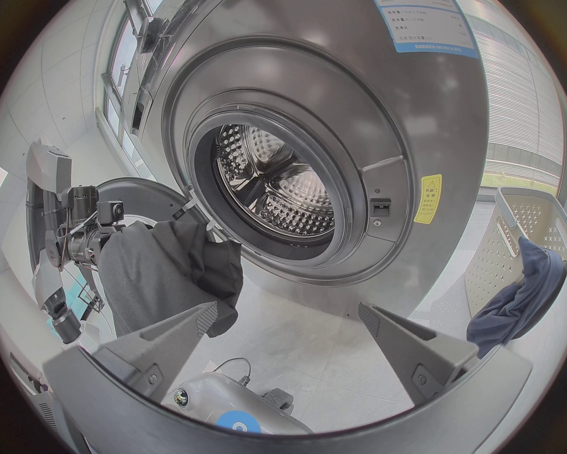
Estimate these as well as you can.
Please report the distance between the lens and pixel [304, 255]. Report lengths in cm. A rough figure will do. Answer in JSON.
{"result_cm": 33}
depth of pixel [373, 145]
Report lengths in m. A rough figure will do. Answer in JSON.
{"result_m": 0.11}
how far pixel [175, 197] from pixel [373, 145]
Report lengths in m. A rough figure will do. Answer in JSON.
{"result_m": 0.39}
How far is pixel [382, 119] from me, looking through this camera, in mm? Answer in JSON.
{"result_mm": 90}
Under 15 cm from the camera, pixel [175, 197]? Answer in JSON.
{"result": false}
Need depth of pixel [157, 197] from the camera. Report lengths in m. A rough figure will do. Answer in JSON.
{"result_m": 0.28}
